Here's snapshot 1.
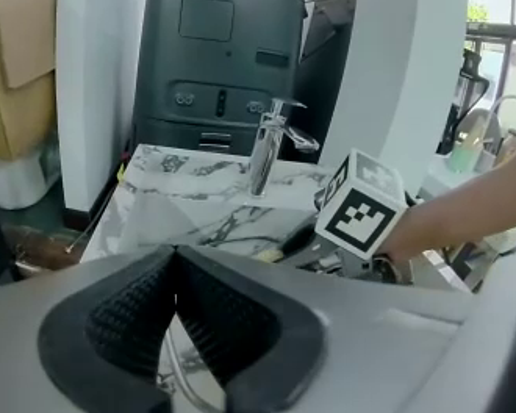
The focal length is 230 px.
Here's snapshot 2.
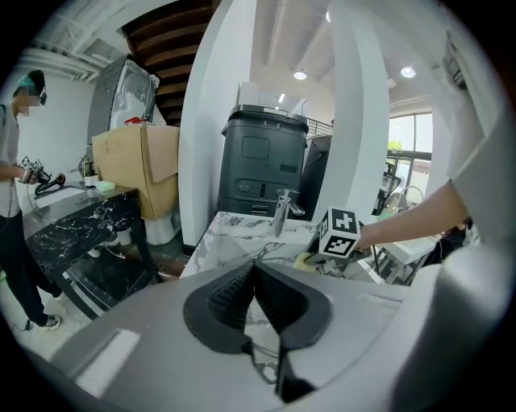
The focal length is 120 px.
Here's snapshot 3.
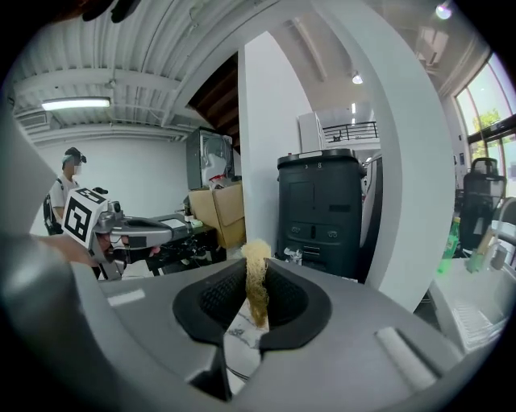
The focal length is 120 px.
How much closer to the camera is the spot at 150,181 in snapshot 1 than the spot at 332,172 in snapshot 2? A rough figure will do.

21 cm

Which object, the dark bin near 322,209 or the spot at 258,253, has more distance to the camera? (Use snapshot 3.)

the dark bin near 322,209

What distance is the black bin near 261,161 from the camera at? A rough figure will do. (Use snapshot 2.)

70 cm

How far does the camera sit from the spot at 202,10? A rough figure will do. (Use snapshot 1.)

50 cm

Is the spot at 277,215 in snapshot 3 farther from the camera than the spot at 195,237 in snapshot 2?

yes

